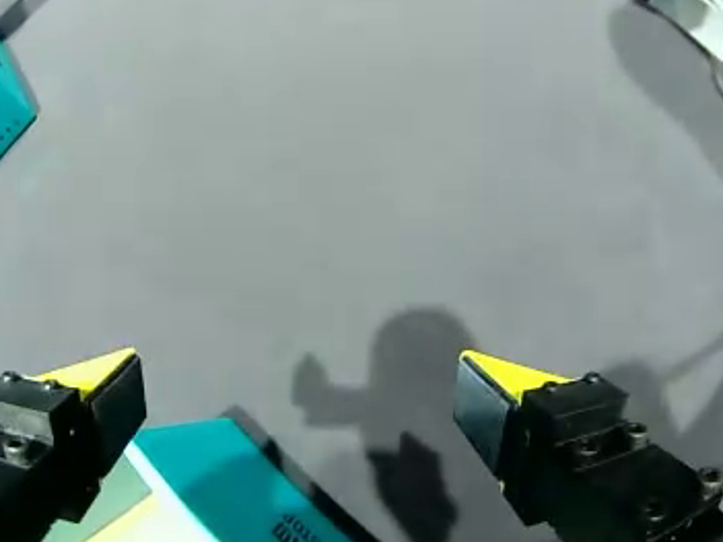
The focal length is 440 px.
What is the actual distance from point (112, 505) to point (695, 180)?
55.5cm

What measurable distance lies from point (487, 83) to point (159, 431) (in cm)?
36.5

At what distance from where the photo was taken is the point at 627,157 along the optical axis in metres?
0.326

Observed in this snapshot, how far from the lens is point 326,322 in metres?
0.313

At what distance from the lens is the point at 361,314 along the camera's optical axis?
0.313 m

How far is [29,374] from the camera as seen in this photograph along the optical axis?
312 mm

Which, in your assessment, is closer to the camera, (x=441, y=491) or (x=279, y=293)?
(x=441, y=491)

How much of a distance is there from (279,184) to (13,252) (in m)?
0.294

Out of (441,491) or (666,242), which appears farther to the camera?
(666,242)

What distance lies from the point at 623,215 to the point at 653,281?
6.1 centimetres

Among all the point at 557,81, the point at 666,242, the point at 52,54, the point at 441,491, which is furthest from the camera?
the point at 52,54

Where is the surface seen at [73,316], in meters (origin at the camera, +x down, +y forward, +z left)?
(0.050, 0.324, 0.251)

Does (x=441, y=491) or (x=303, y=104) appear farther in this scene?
(x=303, y=104)

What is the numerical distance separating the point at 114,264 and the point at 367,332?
222 millimetres

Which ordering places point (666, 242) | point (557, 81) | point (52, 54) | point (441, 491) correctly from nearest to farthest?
point (441, 491) → point (666, 242) → point (557, 81) → point (52, 54)

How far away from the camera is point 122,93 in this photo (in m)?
0.380

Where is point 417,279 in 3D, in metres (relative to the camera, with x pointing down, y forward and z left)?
(0.006, 0.317, -0.040)

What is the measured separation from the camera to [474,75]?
356 mm

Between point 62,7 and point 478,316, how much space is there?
0.673m

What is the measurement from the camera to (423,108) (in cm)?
35.1

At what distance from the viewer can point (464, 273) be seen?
0.316m

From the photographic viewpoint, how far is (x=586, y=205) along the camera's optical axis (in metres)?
0.320

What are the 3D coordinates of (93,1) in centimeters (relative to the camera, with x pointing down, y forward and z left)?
(-36.2, 43.2, 36.9)
